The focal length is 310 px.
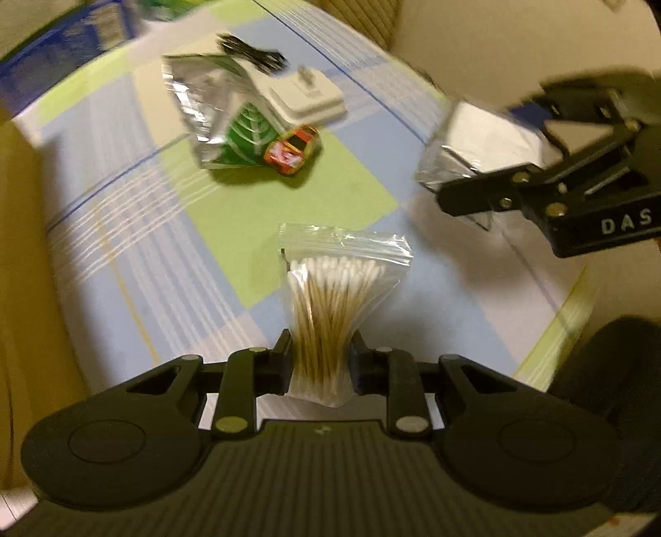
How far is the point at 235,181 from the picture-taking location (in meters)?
0.239

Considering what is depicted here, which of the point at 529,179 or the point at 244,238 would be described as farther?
the point at 244,238

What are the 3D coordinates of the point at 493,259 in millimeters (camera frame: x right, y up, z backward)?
(146, 2, -235)

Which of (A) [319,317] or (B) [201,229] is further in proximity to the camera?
(B) [201,229]

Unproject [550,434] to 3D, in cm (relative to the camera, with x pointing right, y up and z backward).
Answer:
(5.0, -3.8, -4.5)

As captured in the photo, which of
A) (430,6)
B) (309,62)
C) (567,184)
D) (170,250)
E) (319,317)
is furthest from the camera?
(430,6)

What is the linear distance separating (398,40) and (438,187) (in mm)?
945

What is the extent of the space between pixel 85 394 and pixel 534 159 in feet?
1.071

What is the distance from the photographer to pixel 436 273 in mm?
226

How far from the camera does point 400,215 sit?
0.793 ft

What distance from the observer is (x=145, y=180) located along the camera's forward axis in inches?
9.10

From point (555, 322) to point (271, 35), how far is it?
460mm

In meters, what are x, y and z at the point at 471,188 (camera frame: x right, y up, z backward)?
(0.065, 0.032, -0.121)

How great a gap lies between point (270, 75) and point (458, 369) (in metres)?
0.327

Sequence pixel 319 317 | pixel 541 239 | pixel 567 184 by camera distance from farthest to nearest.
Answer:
pixel 541 239
pixel 319 317
pixel 567 184

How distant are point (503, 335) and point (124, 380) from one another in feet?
0.955

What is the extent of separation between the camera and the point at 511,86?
60.2 cm

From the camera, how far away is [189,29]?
1.038ft

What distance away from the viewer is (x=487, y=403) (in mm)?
61

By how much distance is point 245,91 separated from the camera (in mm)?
225

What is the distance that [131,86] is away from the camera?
270mm
